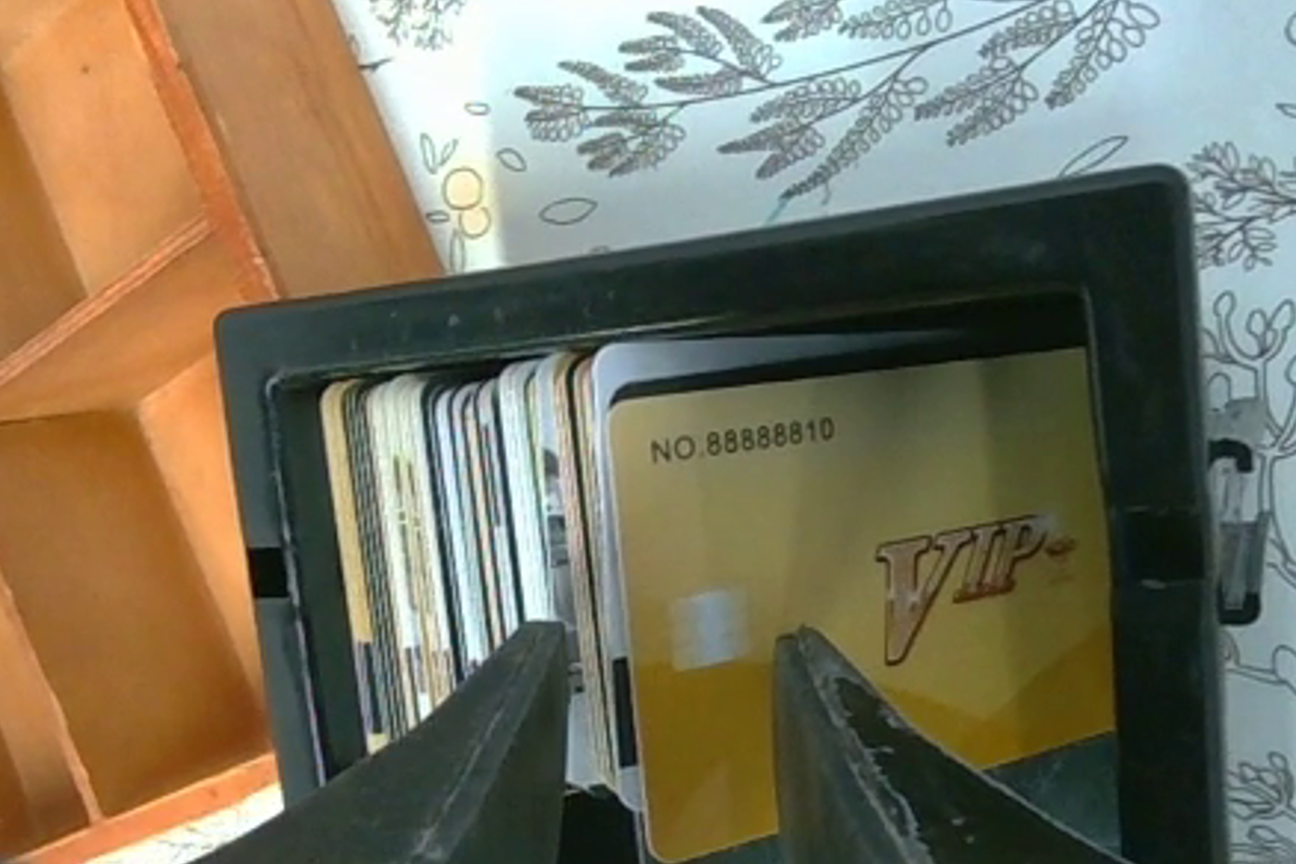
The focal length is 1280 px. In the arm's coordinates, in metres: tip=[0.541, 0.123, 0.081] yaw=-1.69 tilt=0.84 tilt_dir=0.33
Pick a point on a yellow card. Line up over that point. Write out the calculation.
Yellow card: at (868, 507)
Spot straight below the gripper: (668, 651)
Offset right in the image ≈ 0.021 m
Offset up in the image ≈ 0.017 m
Image right, in the arm's axes = (cos(yaw), sin(yaw)) = (cos(-1.69), sin(-1.69)) = (-0.119, -0.993)
Image up, in the arm's axes = (-sin(yaw), cos(yaw)) = (0.993, -0.119)
Move = offset right * image right + offset up * image up = 0.021 * (-0.119, -0.993) + 0.017 * (0.993, -0.119) = (0.014, -0.023) m
Goal = tip + move = (0.541, 0.123) + (0.014, -0.023) = (0.555, 0.100) m
Distance to move = sqrt(0.014^2 + (-0.023)^2) = 0.027 m
Already lined up (within 0.02 m)? 0.027 >= 0.02, so no
